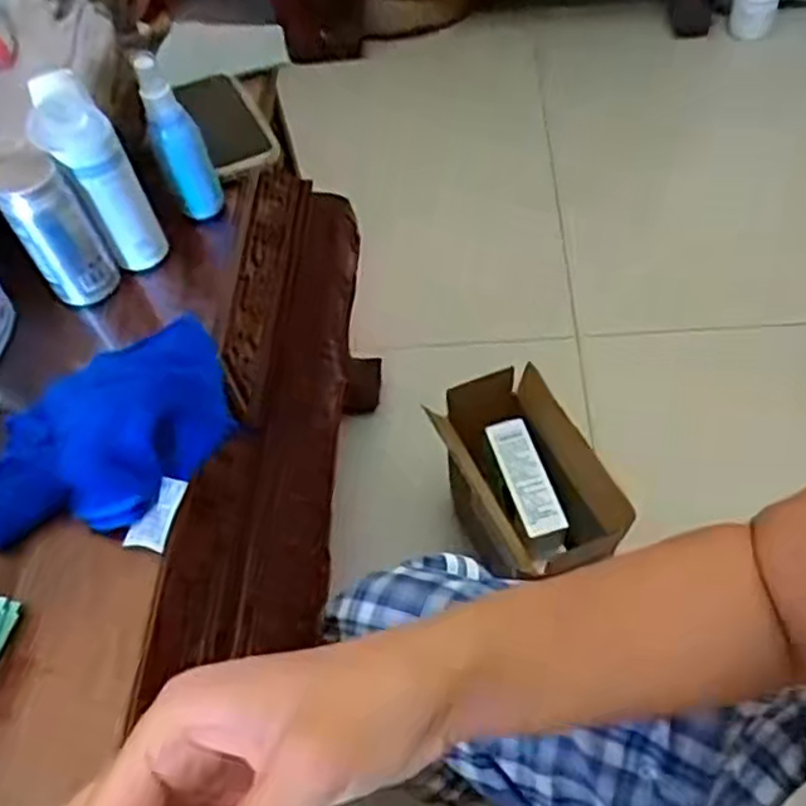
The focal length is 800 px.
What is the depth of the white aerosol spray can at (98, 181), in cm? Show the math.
Opposite edges: (31, 78), (163, 262)
Actual size ~ 16.0 cm
Apparent size = sqrt((163 - 31)**2 + (262 - 78)**2) = 226 px
Depth = focal length * actual size / apparent size = 800 * 16.0 / 226 = 56.6 cm
